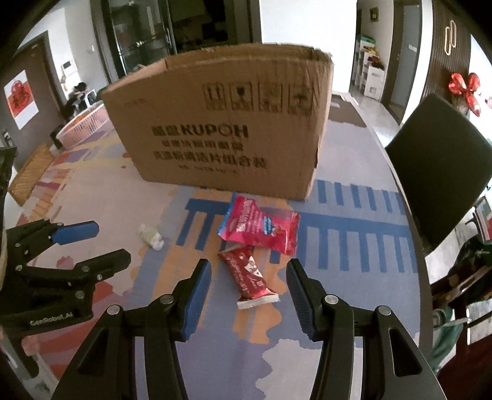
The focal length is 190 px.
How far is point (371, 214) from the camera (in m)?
0.192
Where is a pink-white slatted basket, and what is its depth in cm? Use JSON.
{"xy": [98, 118], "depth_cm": 43.7}
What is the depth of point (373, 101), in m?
2.255
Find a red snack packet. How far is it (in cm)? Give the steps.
Pixel: (245, 224)
Opposite edges: (225, 215), (296, 237)
Size in the image = √((296 − 225)² + (237 − 215)²) = 74 px
Real size ≈ 6.5 cm
Distance from the camera = focal length × real size / size in the image = 190 × 6.5 / 74 = 16.7 cm
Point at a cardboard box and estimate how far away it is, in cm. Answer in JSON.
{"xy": [234, 118], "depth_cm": 13.8}
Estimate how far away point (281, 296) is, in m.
0.153
